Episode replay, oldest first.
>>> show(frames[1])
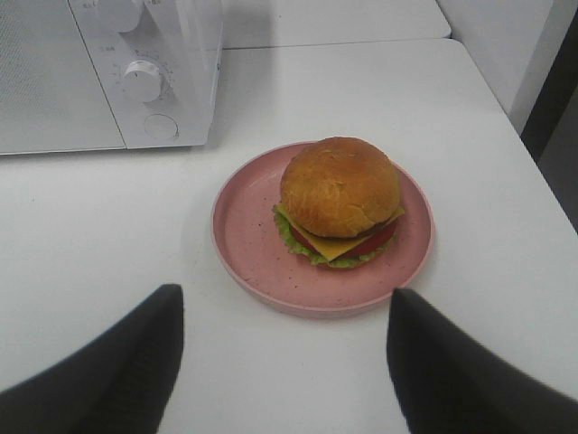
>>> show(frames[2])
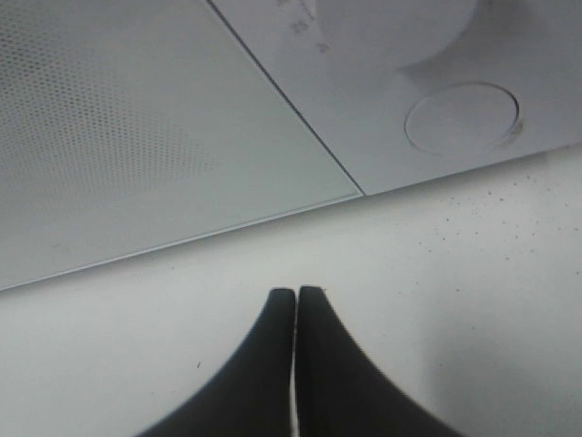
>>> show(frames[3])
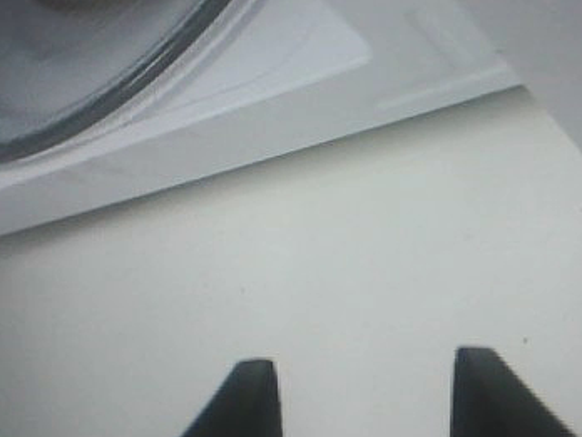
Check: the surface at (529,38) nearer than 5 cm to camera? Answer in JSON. {"value": false}
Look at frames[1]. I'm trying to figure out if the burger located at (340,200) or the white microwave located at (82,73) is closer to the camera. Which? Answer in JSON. {"value": "burger"}
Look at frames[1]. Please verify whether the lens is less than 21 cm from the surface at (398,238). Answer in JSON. {"value": false}
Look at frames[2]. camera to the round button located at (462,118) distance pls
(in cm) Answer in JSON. {"value_cm": 14.3}
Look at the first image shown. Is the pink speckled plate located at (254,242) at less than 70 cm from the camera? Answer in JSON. {"value": true}
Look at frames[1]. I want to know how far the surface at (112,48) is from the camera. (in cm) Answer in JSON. {"value_cm": 41.7}
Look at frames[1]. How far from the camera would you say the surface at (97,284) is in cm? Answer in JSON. {"value_cm": 41.4}
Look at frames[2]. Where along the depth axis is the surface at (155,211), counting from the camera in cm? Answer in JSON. {"value_cm": 20.0}
